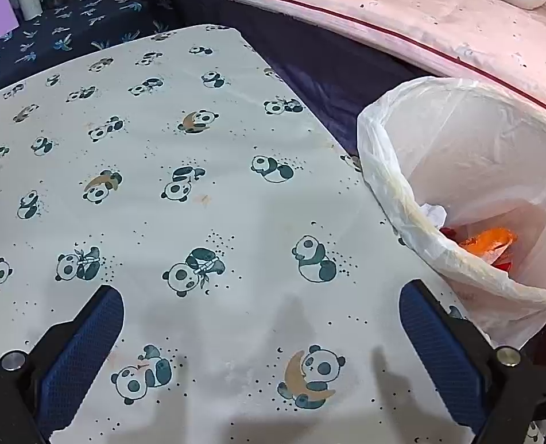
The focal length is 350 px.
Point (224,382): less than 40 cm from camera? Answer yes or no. Yes.
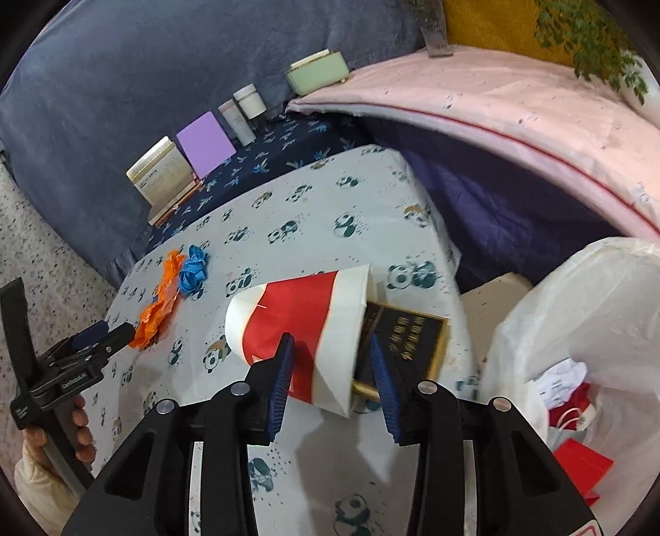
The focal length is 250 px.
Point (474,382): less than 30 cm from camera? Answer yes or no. Yes.
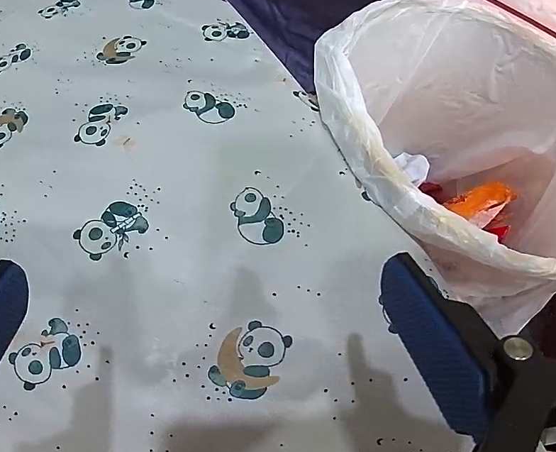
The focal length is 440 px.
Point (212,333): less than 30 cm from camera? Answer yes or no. Yes.
